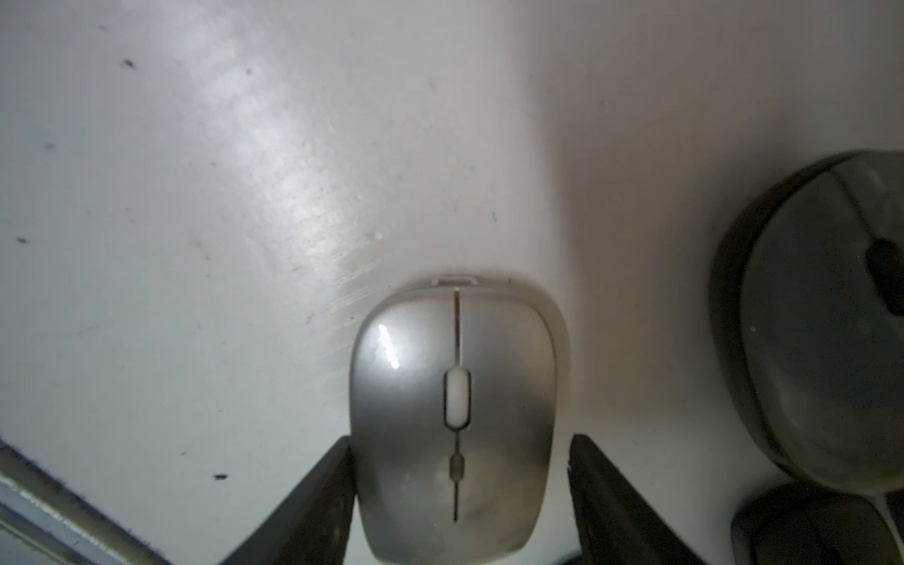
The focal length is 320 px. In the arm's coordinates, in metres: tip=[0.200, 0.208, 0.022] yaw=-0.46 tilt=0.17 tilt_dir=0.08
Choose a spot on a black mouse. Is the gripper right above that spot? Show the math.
Black mouse: pixel (808, 528)
Going straight down, the gripper lands at: (458, 458)
Offset right in the picture ~ 0.145 m
Offset up in the picture ~ -0.056 m
Picture right, in the arm's axes = (cos(yaw), sin(yaw)) = (cos(-0.46), sin(-0.46)) = (0.896, -0.444)
Picture up, in the arm's axes = (-sin(yaw), cos(yaw)) = (0.444, 0.896)
Move = offset right * picture right + offset up * picture up = 0.145 * (0.896, -0.444) + (-0.056) * (0.444, 0.896) = (0.105, -0.115) m
New position = tip + move = (0.200, 0.208) + (0.105, -0.115) = (0.305, 0.093) m
Distance to move = sqrt(0.105**2 + (-0.115)**2) = 0.156 m
Lined up (within 0.02 m)? 0.156 >= 0.02, so no
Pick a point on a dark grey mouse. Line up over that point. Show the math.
Dark grey mouse: pixel (821, 318)
Going straight down, the gripper lands at: (458, 458)
Offset right in the picture ~ 0.094 m
Offset up in the picture ~ 0.042 m
Picture right, in the arm's axes = (cos(yaw), sin(yaw)) = (cos(-0.46), sin(-0.46)) = (0.896, -0.444)
Picture up, in the arm's axes = (-sin(yaw), cos(yaw)) = (0.444, 0.896)
Move = offset right * picture right + offset up * picture up = 0.094 * (0.896, -0.444) + 0.042 * (0.444, 0.896) = (0.103, -0.004) m
New position = tip + move = (0.200, 0.208) + (0.103, -0.004) = (0.303, 0.204) m
Distance to move = sqrt(0.103**2 + (-0.004)**2) = 0.103 m
Lined up already (within 0.02 m)? 0.103 >= 0.02, so no
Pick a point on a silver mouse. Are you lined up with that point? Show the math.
Silver mouse: pixel (452, 391)
Going straight down, the gripper lands at: (458, 458)
Offset right in the picture ~ -0.003 m
Offset up in the picture ~ 0.028 m
Picture right, in the arm's axes = (cos(yaw), sin(yaw)) = (cos(-0.46), sin(-0.46)) = (0.896, -0.444)
Picture up, in the arm's axes = (-sin(yaw), cos(yaw)) = (0.444, 0.896)
Move = offset right * picture right + offset up * picture up = -0.003 * (0.896, -0.444) + 0.028 * (0.444, 0.896) = (0.010, 0.026) m
New position = tip + move = (0.200, 0.208) + (0.010, 0.026) = (0.210, 0.234) m
Distance to move = sqrt(0.010**2 + 0.026**2) = 0.028 m
Lined up (within 0.02 m)? 0.028 >= 0.02, so no
